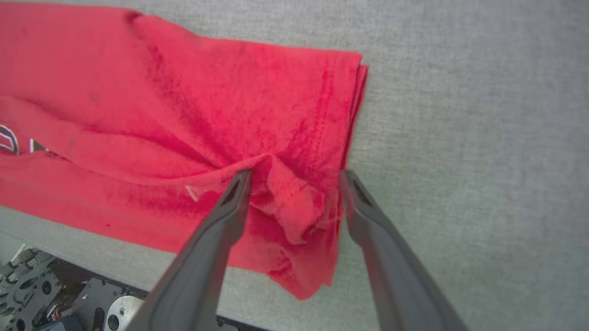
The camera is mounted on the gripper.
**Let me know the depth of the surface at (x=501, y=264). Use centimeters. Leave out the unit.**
10.7

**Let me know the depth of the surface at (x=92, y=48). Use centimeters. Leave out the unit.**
13.6

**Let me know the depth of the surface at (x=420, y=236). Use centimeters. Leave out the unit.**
11.2

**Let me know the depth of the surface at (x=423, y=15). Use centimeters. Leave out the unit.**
11.5

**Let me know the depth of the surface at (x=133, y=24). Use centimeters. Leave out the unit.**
12.8

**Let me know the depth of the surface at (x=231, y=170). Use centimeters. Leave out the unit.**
11.5

